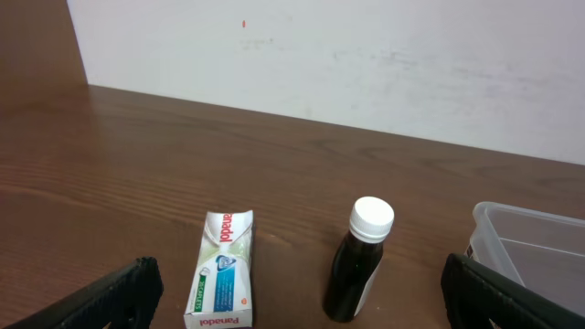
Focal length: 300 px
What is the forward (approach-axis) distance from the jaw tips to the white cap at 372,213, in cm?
About 10.6 centimetres

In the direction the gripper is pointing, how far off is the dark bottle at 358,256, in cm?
About 9.8 centimetres

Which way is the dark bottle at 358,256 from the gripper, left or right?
Right

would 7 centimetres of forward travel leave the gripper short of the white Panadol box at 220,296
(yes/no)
Yes

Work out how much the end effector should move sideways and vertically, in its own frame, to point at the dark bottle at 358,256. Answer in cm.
Right 4.8 centimetres, then down 8.5 centimetres

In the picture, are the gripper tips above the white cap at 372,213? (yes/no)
No

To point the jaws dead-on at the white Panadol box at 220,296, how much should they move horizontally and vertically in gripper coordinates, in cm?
Left 5.8 centimetres, then down 12.3 centimetres

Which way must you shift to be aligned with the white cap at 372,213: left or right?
Right

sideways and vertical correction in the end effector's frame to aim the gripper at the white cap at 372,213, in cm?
Right 5.6 centimetres, then down 5.3 centimetres

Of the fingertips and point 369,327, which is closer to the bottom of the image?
Point 369,327

